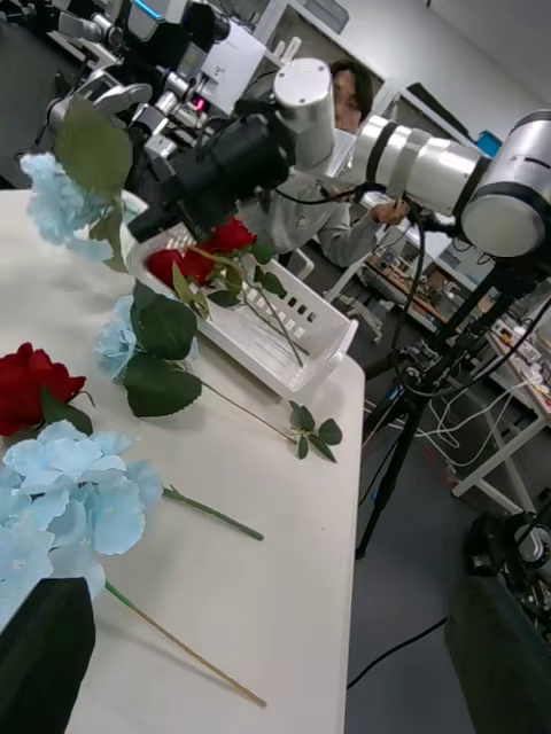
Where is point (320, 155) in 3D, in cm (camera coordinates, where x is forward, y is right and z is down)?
(54.0, 5.8, -25.6)

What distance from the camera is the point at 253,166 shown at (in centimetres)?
50.4

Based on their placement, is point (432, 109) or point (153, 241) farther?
point (432, 109)

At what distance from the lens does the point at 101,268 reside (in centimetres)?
71.3

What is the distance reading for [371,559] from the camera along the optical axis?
186.3 cm

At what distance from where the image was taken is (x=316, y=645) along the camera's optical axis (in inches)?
16.71

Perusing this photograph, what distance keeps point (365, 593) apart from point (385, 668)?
0.254 meters

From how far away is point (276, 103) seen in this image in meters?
0.492

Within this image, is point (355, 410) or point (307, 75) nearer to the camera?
point (307, 75)

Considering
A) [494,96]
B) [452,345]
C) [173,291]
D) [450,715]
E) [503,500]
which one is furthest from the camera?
[494,96]

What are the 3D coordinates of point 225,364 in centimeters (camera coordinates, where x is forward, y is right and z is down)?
(72.2, -7.6, -0.5)

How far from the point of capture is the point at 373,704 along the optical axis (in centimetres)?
137.6

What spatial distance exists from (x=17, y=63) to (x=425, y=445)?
189.74 inches

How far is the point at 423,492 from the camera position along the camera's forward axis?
2.532 metres

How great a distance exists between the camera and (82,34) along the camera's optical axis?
6.121 ft

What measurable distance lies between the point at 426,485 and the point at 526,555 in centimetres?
63.3

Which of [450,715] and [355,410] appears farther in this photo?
[450,715]

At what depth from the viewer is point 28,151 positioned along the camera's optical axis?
2822 mm

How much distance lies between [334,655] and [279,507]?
0.541 feet

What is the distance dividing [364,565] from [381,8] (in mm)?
5752

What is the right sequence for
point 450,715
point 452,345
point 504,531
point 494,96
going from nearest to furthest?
point 452,345
point 450,715
point 504,531
point 494,96

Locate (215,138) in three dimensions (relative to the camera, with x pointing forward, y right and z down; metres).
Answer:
(0.498, -0.064, -0.256)

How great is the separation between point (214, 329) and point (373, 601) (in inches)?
56.88
